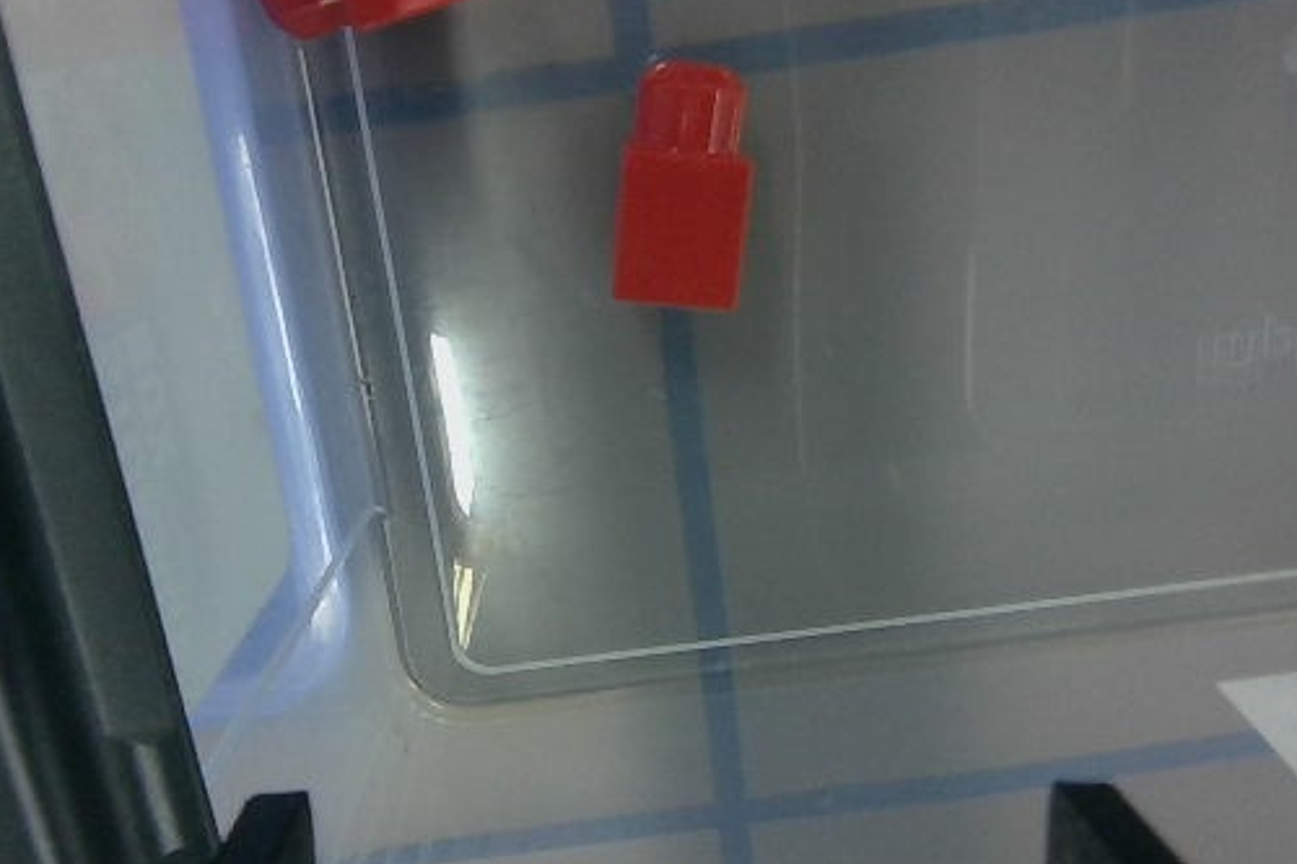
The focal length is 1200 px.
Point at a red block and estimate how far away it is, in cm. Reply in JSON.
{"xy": [686, 185], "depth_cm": 28.8}
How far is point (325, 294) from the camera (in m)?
0.326
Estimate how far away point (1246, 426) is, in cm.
35.0
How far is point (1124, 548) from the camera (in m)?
0.362
